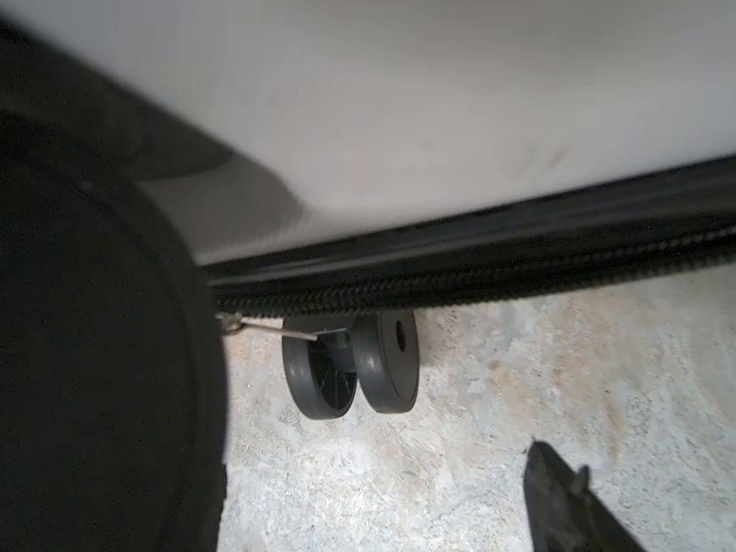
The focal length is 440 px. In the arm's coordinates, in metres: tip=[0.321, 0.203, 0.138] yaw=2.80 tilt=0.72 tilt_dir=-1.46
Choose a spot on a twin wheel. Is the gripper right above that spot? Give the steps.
Twin wheel: at (354, 370)
Where the gripper would land: (450, 373)
Offset right in the picture: about -0.037 m
Offset up in the picture: about 0.004 m
Picture right, in the arm's axes = (cos(yaw), sin(yaw)) = (cos(2.80), sin(2.80)) = (-0.942, 0.335)
Picture up, in the arm's axes = (-sin(yaw), cos(yaw)) = (-0.335, -0.942)
Move = offset right * picture right + offset up * picture up = -0.037 * (-0.942, 0.335) + 0.004 * (-0.335, -0.942) = (0.034, -0.016) m
Target = tip + move = (0.321, 0.203) + (0.034, -0.016) = (0.355, 0.187) m
Distance to move = sqrt(0.034^2 + (-0.016)^2) = 0.038 m
Lined up (within 0.02 m)? 0.038 >= 0.02, so no
